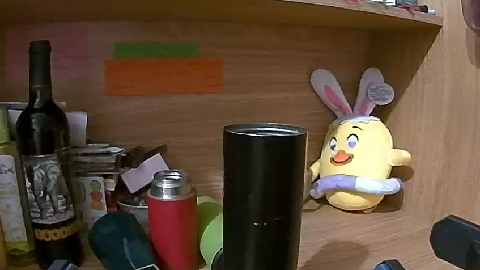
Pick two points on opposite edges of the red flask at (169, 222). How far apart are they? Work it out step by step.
Physical size ≈ 6.0 cm
Endpoints: (148, 224), (197, 221)
Size in pixels = √((197 - 148)² + (224 - 221)²) = 49 px
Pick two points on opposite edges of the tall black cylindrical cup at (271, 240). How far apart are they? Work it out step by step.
Physical size ≈ 6.0 cm
Endpoints: (223, 239), (299, 242)
Size in pixels = √((299 - 223)² + (242 - 239)²) = 76 px
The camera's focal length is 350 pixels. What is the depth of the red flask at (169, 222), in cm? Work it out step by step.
Depth = focal length × physical size / size in pixels = 350 × 6.0 / 49 = 42.9 cm
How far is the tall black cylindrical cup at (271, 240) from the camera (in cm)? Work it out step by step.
Depth = focal length × physical size / size in pixels = 350 × 6.0 / 76 = 27.6 cm
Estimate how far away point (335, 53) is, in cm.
67.1
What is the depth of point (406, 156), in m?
0.545
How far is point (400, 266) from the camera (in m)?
0.099
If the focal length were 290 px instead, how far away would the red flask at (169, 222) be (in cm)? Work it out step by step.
Depth = focal length × physical size / size in pixels = 290 × 6.0 / 49 = 35.5 cm
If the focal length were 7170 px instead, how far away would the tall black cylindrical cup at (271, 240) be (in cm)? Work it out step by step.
Depth = focal length × physical size / size in pixels = 7170 × 6.0 / 76 = 566.1 cm
